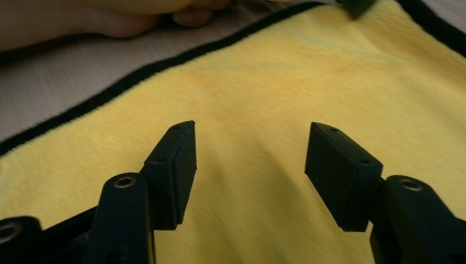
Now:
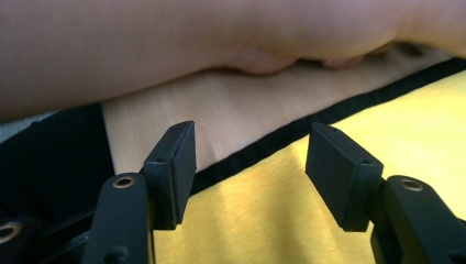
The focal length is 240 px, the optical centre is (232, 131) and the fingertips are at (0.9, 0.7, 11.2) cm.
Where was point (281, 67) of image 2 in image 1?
[141, 29]
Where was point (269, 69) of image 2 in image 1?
[129, 31]
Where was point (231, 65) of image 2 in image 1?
[88, 29]
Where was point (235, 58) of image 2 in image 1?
[86, 21]
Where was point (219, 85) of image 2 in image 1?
[91, 52]
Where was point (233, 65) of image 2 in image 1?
[90, 29]
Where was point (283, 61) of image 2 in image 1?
[132, 19]
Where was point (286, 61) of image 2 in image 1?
[136, 18]
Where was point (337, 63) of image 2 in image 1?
[184, 18]
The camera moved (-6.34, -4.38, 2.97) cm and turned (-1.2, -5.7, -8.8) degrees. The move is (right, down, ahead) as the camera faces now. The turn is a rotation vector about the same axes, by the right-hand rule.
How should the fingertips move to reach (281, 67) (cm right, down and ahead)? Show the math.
Same point in image 1: (141, 29)
Lens distortion: small
With the camera's turn undone = (141, 29) rotated by (1.2, 5.7, 8.8) degrees = (183, 15)
Shift in x = 183 − 281 = -98 px
Pixels from centre = 183 − 232 = -49 px
Depth = (focal length × move right − pixels from centre × move ahead) ÷ shift = (240 × (-6.34) − (-49) × 2.97) ÷ (-98) = (-1521.6 − (-145.53)) ÷ (-98) = -1376.07 ÷ (-98) = 14.0 cm
Right of the camera = (x − centre x) × depth ÷ focal length = (281 − 232) × 14.0 ÷ 240 = 2.9 cm
Down from the camera = (y − centre y) × depth ÷ focal length = (67 − 131) × 14.0 ÷ 240 = -3.7 cm
From the fingertips = (right, down, depth) − fingertips = (2.9, -3.7, 14.0) − (0.9, 0.7, 11.2) = (2.0, -4.4, 2.8) cm
Between the fingers? no
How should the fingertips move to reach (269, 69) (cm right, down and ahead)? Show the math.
Same point in image 1: (129, 31)
Lens distortion: small
With the camera's turn undone = (129, 31) rotated by (1.2, 5.7, 8.8) degrees = (172, 16)
Shift in x = 172 − 269 = -97 px
Pixels from centre = 172 − 232 = -60 px
Depth = (focal length × move right − pixels from centre × move ahead) ÷ shift = (240 × (-6.34) − (-60) × 2.97) ÷ (-97) = (-1521.6 − (-178.2)) ÷ (-97) = -1343.4 ÷ (-97) = 13.8 cm
Right of the camera = (x − centre x) × depth ÷ focal length = (269 − 232) × 13.8 ÷ 240 = 2.1 cm
Down from the camera = (y − centre y) × depth ÷ focal length = (69 − 131) × 13.8 ÷ 240 = -3.6 cm
From the fingertips = (right, down, depth) − fingertips = (2.1, -3.6, 13.8) − (0.9, 0.7, 11.2) = (1.2, -4.3, 2.6) cm
Between the fingers? no
